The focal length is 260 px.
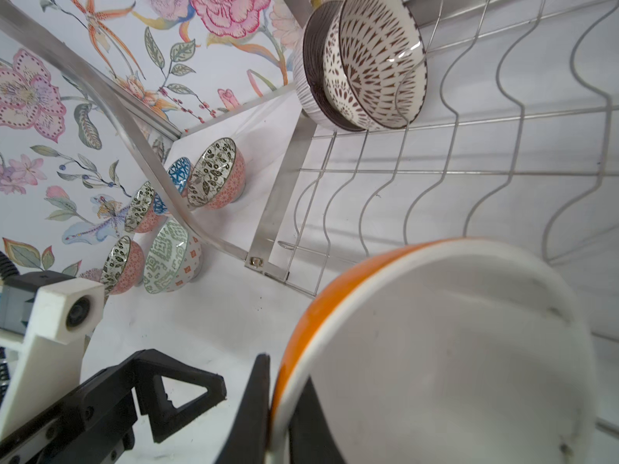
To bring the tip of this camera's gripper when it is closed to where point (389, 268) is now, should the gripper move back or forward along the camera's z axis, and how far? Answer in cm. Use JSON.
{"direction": "back", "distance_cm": 2.4}

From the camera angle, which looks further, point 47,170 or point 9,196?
point 47,170

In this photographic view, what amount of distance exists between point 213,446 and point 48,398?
189mm

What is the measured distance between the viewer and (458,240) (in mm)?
78

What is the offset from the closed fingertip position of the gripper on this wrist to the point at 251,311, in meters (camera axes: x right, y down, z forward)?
(-0.061, 0.046, 0.226)

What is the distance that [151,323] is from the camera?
17.16 inches

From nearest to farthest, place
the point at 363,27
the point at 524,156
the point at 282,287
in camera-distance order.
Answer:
the point at 524,156 → the point at 363,27 → the point at 282,287

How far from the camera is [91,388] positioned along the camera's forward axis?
0.165 meters

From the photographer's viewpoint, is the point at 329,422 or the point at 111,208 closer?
the point at 329,422

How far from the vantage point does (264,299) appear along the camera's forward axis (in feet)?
1.040

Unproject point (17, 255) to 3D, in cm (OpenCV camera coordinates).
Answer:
(-63.4, 5.0, 48.8)

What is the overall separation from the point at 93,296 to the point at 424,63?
0.335 meters

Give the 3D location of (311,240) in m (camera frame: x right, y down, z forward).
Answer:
(0.000, 0.009, 0.306)

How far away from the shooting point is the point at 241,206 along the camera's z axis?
1.344ft

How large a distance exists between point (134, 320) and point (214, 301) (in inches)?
9.60

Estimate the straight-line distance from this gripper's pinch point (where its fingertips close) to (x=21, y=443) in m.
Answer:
0.171

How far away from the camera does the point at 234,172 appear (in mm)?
364

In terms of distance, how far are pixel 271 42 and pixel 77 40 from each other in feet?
1.489

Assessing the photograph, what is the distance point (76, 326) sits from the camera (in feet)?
0.498

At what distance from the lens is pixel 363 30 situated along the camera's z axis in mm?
251

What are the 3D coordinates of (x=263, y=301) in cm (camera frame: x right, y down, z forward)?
(-5.8, 7.8, 31.6)

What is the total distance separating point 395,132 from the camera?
0.293 m

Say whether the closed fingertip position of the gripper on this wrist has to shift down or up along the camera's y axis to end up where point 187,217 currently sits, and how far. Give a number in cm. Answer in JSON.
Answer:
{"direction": "up", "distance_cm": 5.7}

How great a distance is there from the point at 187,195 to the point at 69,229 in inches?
15.26

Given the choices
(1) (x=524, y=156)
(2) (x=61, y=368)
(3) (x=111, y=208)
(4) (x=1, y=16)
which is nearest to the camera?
(4) (x=1, y=16)

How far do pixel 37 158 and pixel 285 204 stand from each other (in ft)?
2.088
